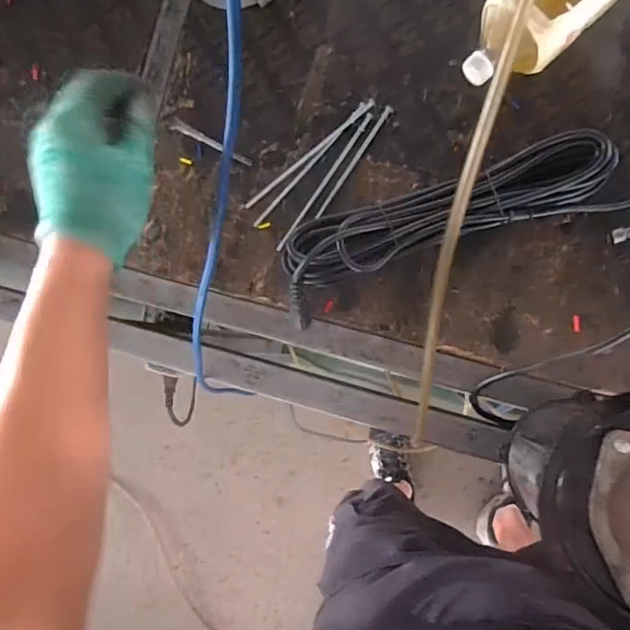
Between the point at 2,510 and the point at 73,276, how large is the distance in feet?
0.485

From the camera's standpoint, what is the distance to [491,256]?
0.538 meters

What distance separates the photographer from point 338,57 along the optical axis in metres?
0.605

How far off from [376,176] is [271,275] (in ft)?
0.554

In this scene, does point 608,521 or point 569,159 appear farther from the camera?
point 569,159

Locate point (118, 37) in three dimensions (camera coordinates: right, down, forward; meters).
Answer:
(-0.245, -0.350, 0.648)

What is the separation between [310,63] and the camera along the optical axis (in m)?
0.605

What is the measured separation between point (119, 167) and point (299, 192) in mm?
269

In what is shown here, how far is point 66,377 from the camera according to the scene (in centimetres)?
34.3

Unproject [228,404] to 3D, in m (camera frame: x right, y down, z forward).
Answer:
(-0.225, 0.235, 1.351)

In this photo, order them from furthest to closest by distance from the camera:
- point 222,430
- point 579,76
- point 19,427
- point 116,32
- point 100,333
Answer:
point 222,430
point 116,32
point 579,76
point 100,333
point 19,427

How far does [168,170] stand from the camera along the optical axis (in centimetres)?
62.0

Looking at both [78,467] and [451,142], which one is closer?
[78,467]

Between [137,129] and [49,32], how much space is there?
0.419 metres

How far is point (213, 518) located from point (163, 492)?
183 mm

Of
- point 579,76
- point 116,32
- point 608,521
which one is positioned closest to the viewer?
point 608,521

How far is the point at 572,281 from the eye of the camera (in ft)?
1.797

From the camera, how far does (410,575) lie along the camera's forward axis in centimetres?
48.0

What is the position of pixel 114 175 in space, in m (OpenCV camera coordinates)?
(-0.138, -0.097, 0.358)

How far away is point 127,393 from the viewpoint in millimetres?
1432

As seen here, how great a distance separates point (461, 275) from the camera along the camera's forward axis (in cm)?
54.3

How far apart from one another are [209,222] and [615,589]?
20.49 inches

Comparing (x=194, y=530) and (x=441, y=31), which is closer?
(x=441, y=31)
